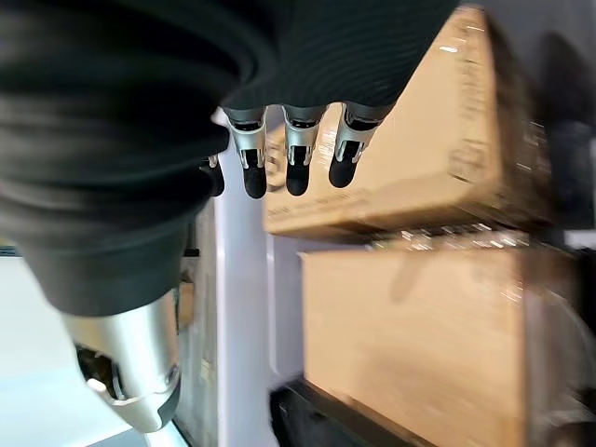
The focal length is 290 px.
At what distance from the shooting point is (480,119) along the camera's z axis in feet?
0.767

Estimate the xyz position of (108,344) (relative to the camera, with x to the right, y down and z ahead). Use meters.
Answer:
(-0.037, 0.022, 0.062)

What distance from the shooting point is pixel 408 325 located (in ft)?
1.017

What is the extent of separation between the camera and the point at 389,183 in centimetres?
28.9

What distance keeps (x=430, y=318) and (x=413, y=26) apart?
11.19 inches

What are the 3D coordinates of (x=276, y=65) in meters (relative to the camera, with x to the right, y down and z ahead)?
(-0.002, -0.036, 0.062)

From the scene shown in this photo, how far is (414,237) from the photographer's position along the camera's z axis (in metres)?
0.324

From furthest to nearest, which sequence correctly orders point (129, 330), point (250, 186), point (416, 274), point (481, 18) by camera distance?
point (416, 274)
point (481, 18)
point (250, 186)
point (129, 330)

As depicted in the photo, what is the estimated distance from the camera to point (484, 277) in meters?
0.250

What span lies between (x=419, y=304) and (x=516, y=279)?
8.8 centimetres

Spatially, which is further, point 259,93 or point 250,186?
point 250,186

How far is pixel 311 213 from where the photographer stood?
37.3cm

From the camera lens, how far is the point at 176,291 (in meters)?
0.070

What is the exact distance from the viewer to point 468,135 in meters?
0.240

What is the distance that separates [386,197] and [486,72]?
0.404 feet

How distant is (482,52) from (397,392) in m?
0.330

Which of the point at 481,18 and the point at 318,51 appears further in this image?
the point at 481,18

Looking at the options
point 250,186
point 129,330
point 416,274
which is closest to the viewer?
point 129,330

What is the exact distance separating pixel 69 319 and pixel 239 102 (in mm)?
65

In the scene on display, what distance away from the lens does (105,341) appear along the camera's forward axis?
0.200 feet

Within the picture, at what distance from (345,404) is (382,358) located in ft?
0.301

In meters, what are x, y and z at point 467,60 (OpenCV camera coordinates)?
(0.150, -0.144, 0.239)

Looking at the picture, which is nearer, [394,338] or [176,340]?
[176,340]
